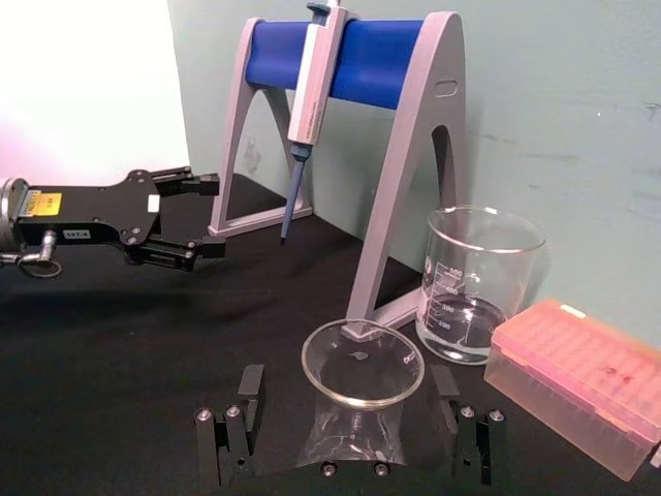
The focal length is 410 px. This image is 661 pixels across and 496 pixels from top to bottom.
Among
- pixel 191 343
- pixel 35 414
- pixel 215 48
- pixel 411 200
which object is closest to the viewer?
pixel 35 414

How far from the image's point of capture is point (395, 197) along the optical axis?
1.067 feet

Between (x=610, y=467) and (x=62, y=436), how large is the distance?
1.235 ft

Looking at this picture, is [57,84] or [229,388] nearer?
[229,388]

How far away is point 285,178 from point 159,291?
33.1 centimetres

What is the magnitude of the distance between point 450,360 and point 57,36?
94.5 cm

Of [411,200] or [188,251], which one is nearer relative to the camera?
[188,251]

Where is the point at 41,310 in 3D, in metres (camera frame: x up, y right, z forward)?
(-0.063, -0.287, 0.405)

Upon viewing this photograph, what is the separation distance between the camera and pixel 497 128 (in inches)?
14.76

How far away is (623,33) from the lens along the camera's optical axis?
0.929 feet

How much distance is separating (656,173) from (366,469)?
0.314m

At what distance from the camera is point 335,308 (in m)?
0.426

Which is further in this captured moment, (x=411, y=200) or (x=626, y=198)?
(x=411, y=200)

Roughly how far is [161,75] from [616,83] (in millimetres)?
928

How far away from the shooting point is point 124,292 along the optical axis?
0.436 metres

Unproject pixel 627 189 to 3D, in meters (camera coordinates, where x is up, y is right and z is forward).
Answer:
(0.045, 0.228, 0.306)

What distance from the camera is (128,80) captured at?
0.908 m

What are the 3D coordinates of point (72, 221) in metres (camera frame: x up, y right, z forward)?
(0.020, -0.191, 0.303)

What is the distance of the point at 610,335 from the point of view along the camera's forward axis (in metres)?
0.317

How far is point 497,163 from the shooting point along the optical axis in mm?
384

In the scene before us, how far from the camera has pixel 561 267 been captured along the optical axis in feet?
1.186

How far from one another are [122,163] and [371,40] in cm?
82.7

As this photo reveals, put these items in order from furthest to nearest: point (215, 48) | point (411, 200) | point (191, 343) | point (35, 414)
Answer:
point (215, 48), point (411, 200), point (191, 343), point (35, 414)
